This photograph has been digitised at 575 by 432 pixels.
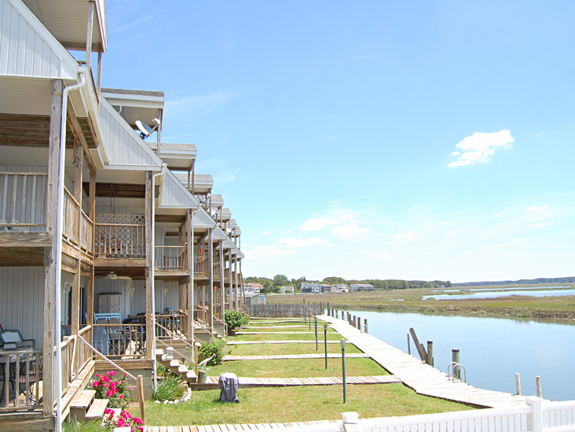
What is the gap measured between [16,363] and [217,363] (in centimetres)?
1188

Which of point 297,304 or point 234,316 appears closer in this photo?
point 234,316

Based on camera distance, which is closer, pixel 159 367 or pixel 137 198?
pixel 159 367

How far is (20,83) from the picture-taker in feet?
24.2

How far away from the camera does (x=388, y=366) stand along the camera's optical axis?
17.6 m

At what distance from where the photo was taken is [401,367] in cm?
1747

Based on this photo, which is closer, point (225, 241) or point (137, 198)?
point (137, 198)

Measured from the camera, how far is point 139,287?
22.1m

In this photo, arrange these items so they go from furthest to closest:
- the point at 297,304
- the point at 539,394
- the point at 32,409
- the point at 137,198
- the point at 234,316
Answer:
the point at 297,304 > the point at 234,316 > the point at 137,198 > the point at 539,394 > the point at 32,409

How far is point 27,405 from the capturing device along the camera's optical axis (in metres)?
7.11

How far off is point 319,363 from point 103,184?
33.2ft

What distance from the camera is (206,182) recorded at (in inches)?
1050

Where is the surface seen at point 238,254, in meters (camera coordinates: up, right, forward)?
(-3.30, -4.21, 42.25)

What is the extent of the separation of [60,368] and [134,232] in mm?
7751

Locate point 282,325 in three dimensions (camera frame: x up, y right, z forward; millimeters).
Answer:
(-8298, -391, 37500)

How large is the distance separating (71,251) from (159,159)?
515cm

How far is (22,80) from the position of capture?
23.8 ft

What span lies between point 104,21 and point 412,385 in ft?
41.1

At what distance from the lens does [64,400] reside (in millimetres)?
7932

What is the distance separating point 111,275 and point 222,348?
20.3ft

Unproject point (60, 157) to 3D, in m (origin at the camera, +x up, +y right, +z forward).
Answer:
(0.87, -3.39, 7.39)

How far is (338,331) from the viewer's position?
31341 mm

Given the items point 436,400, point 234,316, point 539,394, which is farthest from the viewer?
point 234,316
